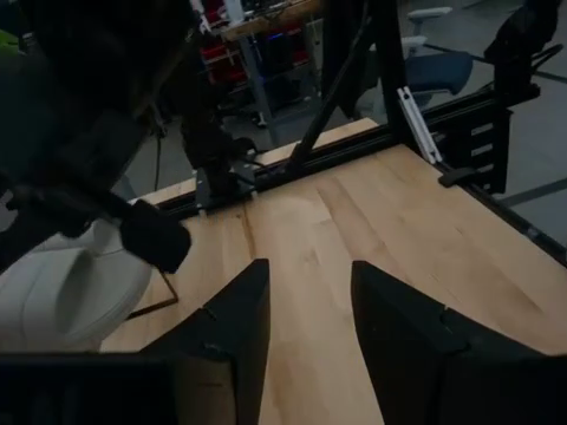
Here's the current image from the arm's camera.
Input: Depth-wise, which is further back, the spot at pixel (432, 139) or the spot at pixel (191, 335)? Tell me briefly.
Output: That would be the spot at pixel (432, 139).
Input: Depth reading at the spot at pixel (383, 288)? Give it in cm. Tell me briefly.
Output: It's roughly 8.6 cm from the lens.
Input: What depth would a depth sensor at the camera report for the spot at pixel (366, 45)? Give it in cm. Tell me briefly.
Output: It's 71.0 cm away.
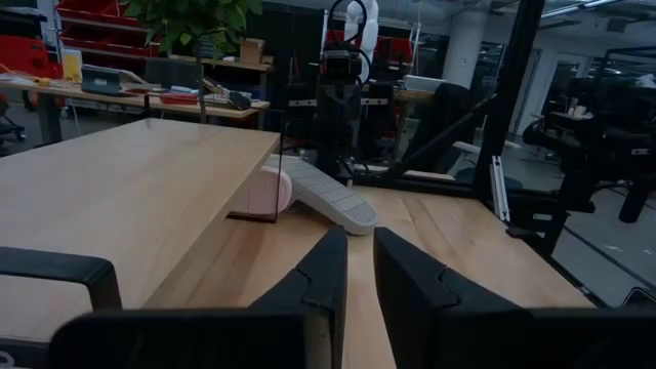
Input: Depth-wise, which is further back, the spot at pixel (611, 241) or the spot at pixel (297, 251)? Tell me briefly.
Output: That would be the spot at pixel (611, 241).
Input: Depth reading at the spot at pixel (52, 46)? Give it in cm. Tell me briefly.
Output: It's roughly 288.1 cm from the lens.
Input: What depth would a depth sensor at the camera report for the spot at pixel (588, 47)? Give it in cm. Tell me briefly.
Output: It's 447.4 cm away.
